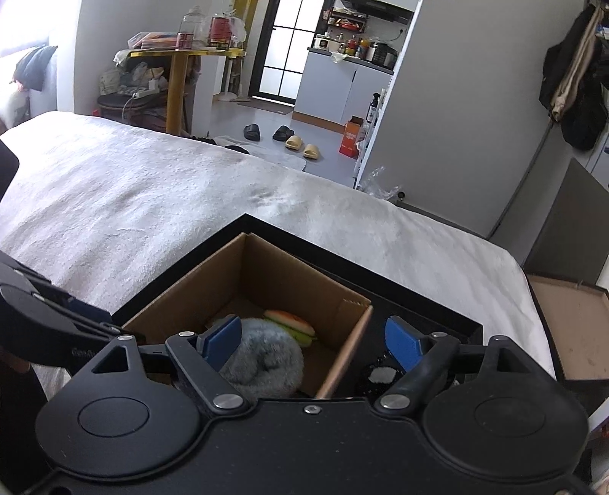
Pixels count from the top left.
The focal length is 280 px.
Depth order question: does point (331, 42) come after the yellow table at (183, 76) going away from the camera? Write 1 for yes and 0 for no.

1

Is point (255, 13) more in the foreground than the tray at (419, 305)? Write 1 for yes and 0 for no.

0

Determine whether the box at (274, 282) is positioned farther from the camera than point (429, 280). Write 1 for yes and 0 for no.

0

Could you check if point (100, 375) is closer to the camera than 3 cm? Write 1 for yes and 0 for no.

0

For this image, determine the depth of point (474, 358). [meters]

around 0.079 m

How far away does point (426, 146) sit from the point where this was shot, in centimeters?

around 129.4 cm

